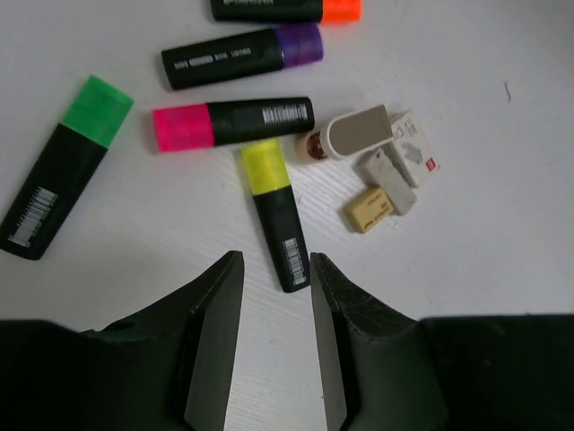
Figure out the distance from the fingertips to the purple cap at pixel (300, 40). 0.156 metres
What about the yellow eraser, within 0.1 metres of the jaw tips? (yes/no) No
